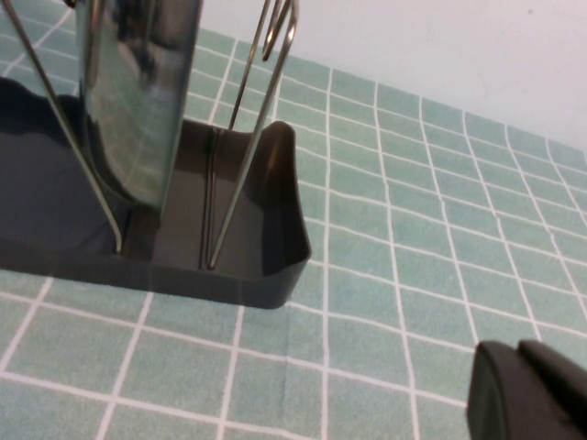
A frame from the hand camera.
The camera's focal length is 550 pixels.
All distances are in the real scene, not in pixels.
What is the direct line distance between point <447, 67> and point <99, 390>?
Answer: 449 millimeters.
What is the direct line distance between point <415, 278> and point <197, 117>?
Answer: 199 millimeters.
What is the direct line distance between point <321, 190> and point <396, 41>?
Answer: 214 millimeters.
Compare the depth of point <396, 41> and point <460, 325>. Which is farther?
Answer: Point <396, 41>.
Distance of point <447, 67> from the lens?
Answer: 549 millimeters.
